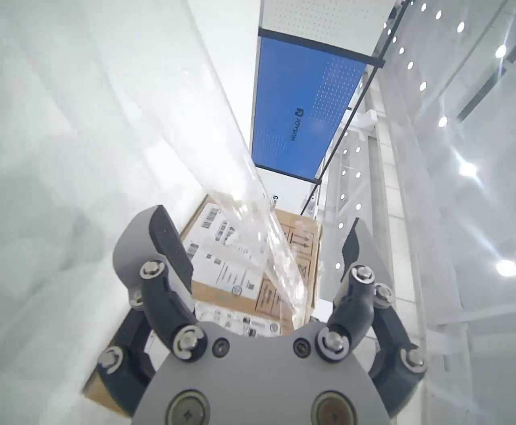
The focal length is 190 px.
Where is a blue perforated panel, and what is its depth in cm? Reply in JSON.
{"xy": [303, 120], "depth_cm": 204.8}
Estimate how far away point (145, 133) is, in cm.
12.9
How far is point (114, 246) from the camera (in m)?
0.132
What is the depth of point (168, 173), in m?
0.169
